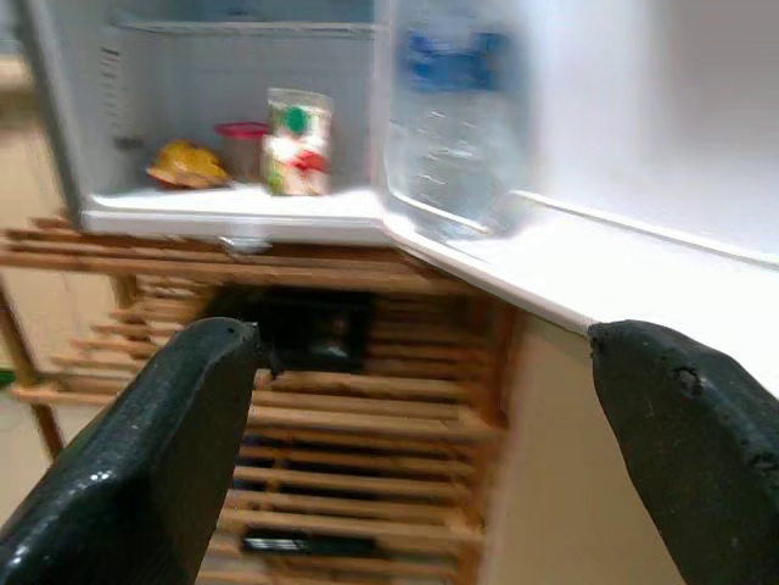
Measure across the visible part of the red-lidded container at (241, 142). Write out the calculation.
Physical size ≈ 7.5 cm
Edges: (241, 122), (241, 180)
Size in pixels = 180 - 122 = 58 px
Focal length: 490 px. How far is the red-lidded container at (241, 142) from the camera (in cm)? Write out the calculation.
Depth = focal length * physical size / size in pixels = 490 * 7.5 / 58 = 63.4 cm
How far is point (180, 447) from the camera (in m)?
0.064
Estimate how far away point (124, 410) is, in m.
0.063
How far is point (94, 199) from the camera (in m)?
0.544
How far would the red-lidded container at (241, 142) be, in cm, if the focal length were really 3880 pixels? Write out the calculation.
Depth = focal length * physical size / size in pixels = 3880 * 7.5 / 58 = 501.7 cm
